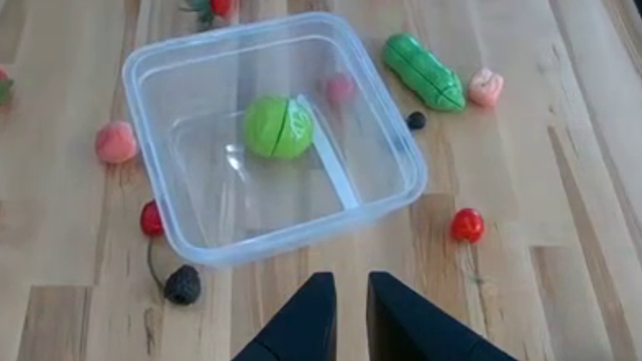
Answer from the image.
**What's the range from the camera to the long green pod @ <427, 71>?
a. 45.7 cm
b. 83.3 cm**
a

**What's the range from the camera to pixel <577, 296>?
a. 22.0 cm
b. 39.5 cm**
b

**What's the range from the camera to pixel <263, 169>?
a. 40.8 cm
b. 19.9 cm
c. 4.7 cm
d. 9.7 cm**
a

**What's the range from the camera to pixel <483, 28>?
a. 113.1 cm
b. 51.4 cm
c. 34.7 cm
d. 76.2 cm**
b

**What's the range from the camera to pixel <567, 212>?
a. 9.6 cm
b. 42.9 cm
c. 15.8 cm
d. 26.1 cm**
b

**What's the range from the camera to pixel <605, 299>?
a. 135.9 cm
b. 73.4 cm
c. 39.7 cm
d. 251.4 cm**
c

